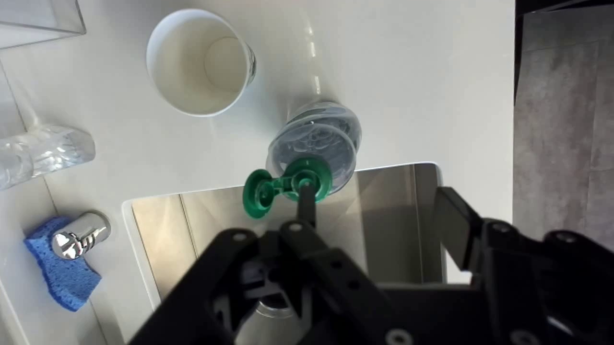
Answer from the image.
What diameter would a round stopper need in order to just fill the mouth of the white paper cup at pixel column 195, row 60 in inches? 3.1
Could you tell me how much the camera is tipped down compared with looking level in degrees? 73
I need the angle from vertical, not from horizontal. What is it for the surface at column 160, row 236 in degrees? 5
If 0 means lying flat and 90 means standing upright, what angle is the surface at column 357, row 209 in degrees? 1
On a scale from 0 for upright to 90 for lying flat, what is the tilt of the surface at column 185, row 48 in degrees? 2
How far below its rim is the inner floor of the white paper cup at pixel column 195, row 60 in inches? 4.3
